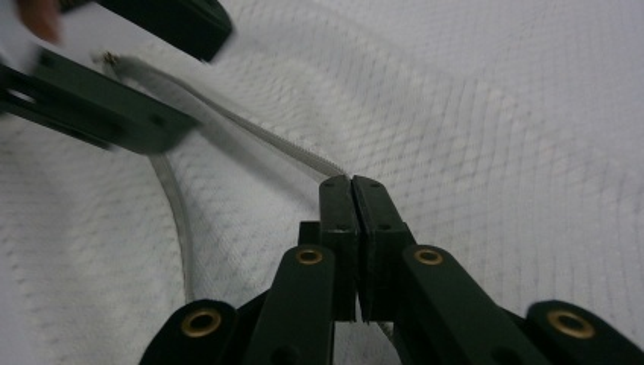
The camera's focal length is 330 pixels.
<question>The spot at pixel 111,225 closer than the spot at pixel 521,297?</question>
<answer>nope</answer>
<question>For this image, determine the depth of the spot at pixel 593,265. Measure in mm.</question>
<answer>118 mm</answer>
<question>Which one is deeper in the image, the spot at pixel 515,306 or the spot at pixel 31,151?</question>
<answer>the spot at pixel 31,151</answer>
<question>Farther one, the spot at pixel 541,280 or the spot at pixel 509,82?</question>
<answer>the spot at pixel 509,82</answer>
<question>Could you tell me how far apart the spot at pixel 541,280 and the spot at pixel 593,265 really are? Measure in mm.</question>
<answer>21 mm</answer>
